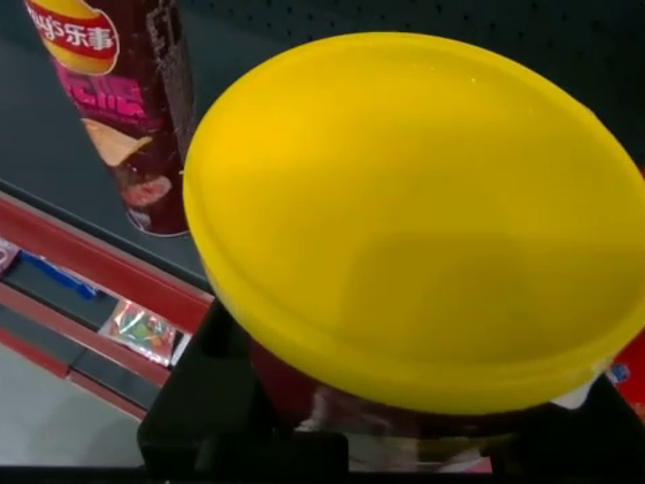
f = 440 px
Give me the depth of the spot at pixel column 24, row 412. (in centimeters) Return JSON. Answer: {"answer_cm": 115.6}
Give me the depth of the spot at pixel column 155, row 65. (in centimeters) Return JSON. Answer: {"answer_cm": 21.4}
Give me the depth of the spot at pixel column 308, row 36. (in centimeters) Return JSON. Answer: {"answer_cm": 46.6}
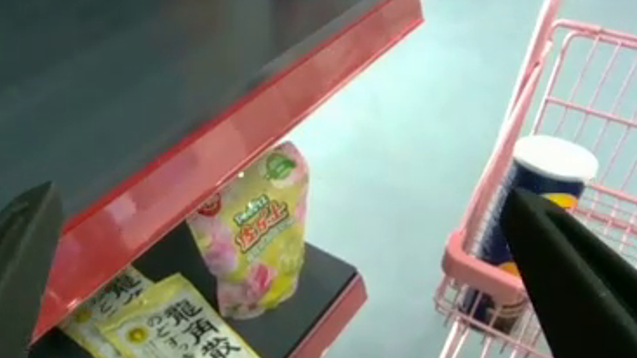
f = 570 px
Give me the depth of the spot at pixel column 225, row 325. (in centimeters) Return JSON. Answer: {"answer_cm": 70.8}
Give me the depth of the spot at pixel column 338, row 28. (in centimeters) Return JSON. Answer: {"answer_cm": 45.2}
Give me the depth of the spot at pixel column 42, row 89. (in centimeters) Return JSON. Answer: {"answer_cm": 38.1}
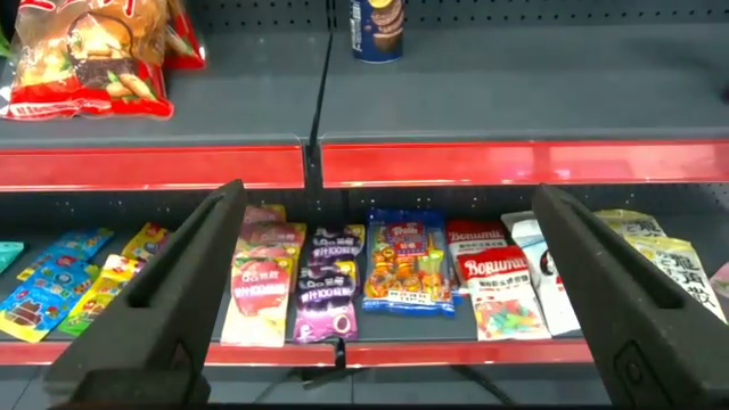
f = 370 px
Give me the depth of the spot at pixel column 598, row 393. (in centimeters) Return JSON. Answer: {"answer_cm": 94.1}
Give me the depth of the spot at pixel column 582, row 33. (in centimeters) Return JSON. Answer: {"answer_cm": 53.0}
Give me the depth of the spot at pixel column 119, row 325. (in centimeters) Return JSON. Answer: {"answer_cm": 7.3}
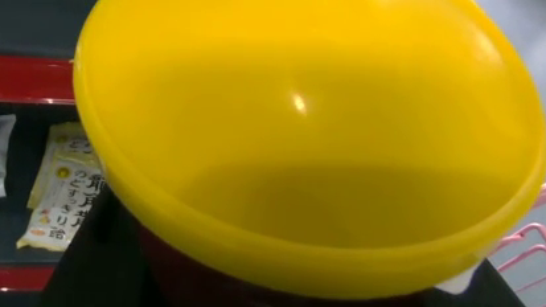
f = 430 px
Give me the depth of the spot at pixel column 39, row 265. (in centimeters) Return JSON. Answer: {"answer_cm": 64.8}
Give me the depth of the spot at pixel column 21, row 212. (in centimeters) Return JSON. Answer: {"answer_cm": 68.5}
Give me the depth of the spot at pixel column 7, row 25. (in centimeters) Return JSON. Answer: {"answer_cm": 35.5}
